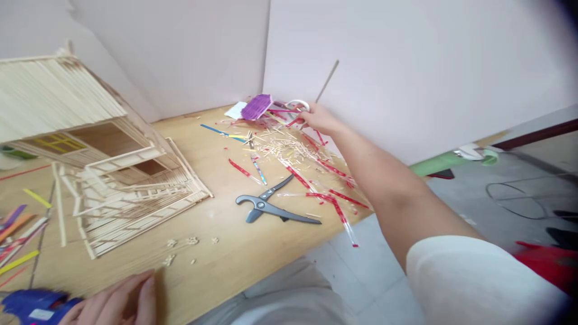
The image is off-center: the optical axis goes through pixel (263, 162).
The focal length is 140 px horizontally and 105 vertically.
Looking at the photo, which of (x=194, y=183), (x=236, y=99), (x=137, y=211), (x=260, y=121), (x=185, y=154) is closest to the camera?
(x=137, y=211)

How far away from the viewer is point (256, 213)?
311 mm

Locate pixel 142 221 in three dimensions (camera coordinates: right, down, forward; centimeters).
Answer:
(-25.5, 16.6, 29.8)

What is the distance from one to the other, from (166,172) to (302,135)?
43.3 centimetres

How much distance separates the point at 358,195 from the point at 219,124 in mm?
512

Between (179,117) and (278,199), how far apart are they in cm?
50.2

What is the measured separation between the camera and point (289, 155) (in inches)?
16.87

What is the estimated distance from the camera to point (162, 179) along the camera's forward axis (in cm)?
36.0

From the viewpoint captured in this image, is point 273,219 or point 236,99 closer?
point 273,219

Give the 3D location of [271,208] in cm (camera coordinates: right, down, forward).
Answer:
(1.6, 13.7, 31.6)

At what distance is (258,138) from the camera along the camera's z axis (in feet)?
1.531

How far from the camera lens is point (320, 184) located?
1.225 feet

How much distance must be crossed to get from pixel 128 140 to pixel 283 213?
394mm

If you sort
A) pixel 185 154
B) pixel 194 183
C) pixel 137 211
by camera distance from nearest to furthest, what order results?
pixel 137 211, pixel 194 183, pixel 185 154

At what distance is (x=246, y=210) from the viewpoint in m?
0.324

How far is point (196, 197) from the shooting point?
328 mm

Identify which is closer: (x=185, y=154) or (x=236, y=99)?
(x=185, y=154)

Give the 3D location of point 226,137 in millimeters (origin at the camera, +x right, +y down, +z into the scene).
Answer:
(-123, -106, 461)

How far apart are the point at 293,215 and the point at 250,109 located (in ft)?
1.499

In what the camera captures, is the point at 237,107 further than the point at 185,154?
Yes

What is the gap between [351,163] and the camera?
29.1 cm

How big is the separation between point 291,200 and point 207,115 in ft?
1.587

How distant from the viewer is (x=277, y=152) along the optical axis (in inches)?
17.09
